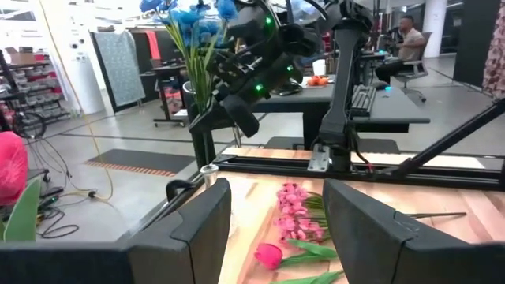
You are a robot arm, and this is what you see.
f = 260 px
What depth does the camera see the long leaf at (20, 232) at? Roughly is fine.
157 millimetres.
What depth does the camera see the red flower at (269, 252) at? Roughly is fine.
421 millimetres.
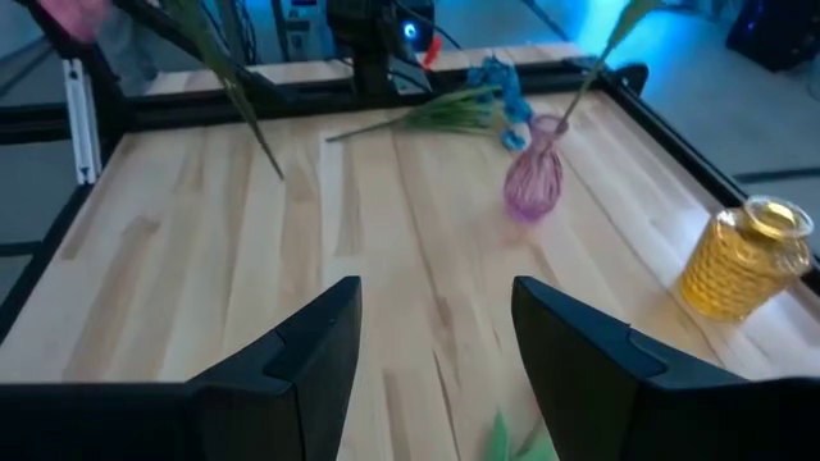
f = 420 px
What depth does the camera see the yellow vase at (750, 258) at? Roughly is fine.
315 millimetres.
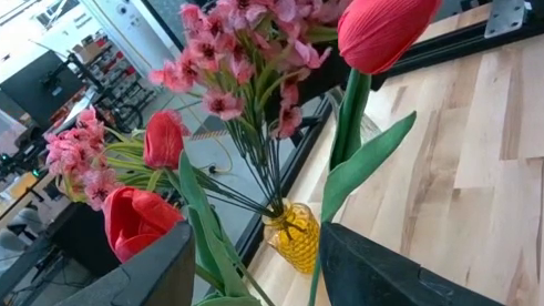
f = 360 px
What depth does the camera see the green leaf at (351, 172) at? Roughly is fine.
187 millimetres.
